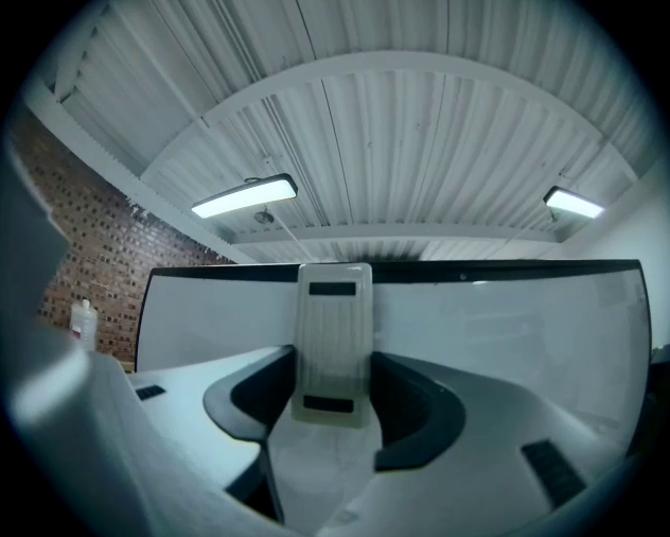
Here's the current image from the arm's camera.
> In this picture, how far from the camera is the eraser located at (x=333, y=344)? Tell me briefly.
Around 0.09 m.
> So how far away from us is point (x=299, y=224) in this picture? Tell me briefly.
2.24 m, roughly.
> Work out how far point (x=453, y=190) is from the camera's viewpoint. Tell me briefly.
Maybe 1.36 m.
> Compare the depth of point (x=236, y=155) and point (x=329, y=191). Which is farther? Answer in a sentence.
Point (x=329, y=191) is farther.
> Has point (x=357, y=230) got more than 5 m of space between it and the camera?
Nope
